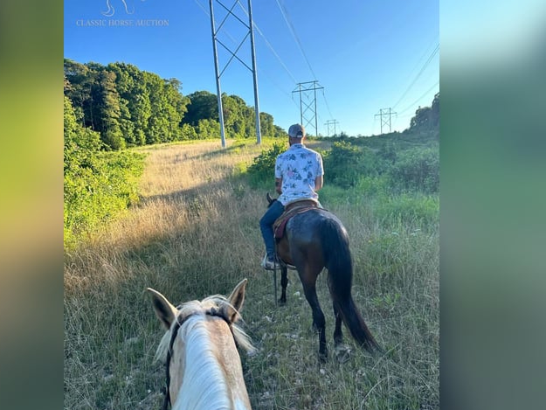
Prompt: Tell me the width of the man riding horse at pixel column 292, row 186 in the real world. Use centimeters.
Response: Something like 43.1 centimeters.

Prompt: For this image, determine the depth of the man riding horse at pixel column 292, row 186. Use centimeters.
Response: I'd say 318.5 centimeters.

